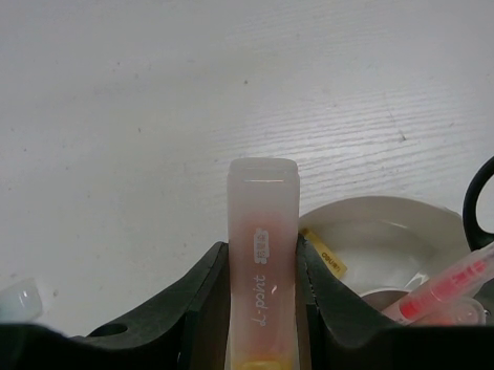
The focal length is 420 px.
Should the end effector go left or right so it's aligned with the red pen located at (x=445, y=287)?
Right.
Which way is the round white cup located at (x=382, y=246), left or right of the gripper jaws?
Right.
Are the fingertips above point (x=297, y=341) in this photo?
Yes.
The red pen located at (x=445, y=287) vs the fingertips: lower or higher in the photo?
Lower.
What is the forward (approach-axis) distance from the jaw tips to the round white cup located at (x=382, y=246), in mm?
About 68 mm.
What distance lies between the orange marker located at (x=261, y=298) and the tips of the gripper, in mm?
About 17 mm.
